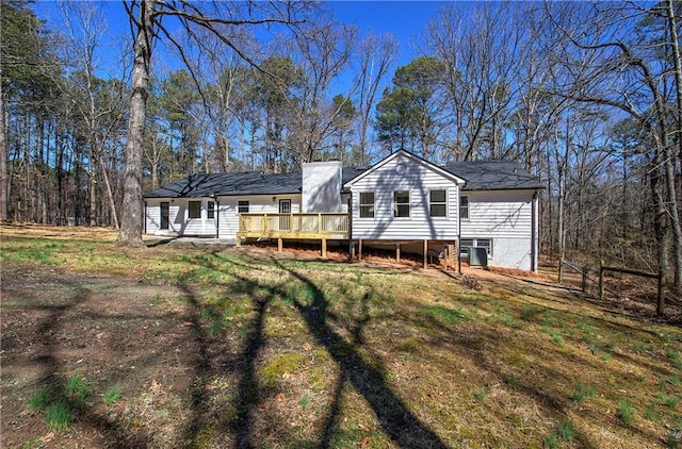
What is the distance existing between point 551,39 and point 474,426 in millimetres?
14076

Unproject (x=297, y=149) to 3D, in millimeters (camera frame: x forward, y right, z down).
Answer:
(25500, -3514, -6117)

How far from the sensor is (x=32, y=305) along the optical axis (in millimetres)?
4172

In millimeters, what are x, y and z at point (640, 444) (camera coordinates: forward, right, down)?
(3076, 2946, 2161)

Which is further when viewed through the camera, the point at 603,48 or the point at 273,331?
the point at 603,48

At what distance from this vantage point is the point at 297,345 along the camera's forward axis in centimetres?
414

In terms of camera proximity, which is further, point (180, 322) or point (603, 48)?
point (603, 48)

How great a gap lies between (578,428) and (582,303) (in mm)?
7098

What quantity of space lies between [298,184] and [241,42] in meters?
8.60

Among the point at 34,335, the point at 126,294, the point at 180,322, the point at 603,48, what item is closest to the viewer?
the point at 34,335

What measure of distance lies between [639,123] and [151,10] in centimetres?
1542

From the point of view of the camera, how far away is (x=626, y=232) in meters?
19.1

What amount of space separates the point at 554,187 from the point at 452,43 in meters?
13.8

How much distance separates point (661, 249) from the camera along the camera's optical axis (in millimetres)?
12258

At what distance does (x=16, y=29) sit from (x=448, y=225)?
17.0 m

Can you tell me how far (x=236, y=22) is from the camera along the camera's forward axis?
32.2 ft

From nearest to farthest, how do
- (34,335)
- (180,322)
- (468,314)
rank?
(34,335), (180,322), (468,314)

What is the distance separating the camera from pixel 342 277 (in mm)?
8617

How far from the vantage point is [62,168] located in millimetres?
31578

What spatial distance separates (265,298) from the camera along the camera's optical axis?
5906mm

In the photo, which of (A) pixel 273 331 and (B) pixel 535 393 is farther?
(A) pixel 273 331

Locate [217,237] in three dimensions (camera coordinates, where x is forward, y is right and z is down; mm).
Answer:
(18219, -7160, 775)

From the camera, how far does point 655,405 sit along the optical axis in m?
3.78
